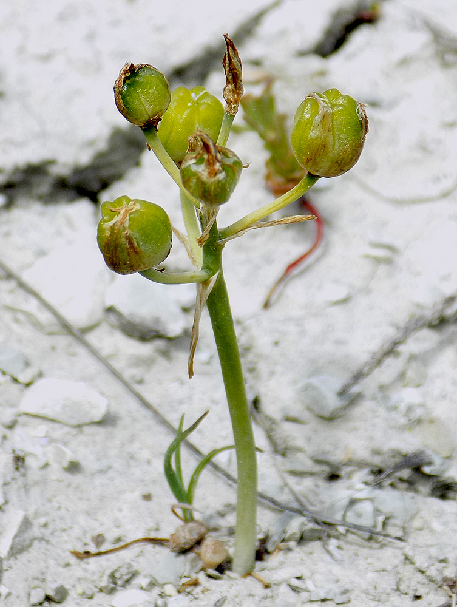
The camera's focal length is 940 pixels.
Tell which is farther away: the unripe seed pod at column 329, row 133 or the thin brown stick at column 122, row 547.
the thin brown stick

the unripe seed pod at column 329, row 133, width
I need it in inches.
~0.4 in

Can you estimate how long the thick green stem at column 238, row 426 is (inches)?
~1.7 in

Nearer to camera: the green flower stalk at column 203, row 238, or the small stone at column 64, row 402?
the green flower stalk

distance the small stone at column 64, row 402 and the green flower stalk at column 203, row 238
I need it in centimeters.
~6.2 cm

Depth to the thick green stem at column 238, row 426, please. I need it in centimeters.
~13.6 cm

